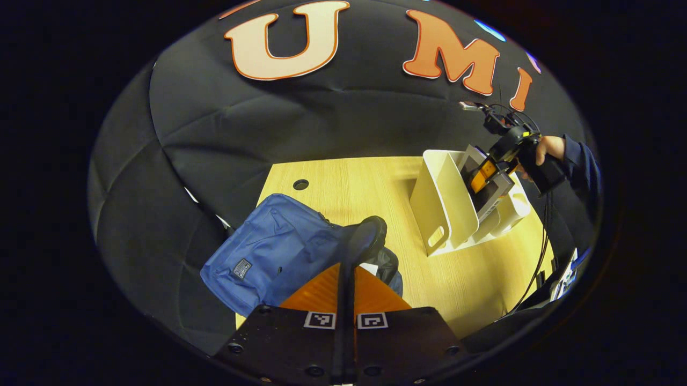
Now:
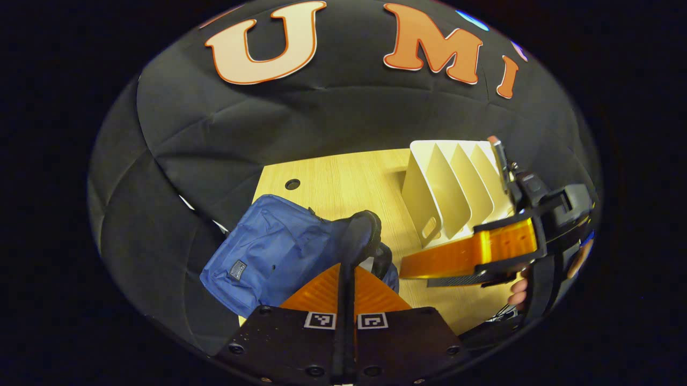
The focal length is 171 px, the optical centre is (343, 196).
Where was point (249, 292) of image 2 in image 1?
[253, 292]
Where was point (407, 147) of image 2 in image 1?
[419, 155]
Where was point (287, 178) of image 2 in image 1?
[295, 178]
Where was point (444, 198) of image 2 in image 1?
[453, 209]
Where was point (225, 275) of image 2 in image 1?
[227, 273]
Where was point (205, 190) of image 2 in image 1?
[211, 184]
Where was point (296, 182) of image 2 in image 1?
[304, 183]
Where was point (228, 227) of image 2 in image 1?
[231, 223]
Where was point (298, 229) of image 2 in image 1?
[307, 233]
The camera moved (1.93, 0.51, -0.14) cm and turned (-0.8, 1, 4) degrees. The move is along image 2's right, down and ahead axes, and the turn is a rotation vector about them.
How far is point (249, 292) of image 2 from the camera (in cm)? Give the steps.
In image 1: (253, 292)
Lens distortion: too large to triangulate
Depth ≈ 25.4 cm
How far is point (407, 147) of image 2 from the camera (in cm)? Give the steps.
In image 1: (419, 155)
Lens distortion: too large to triangulate
Depth ≈ 66.6 cm
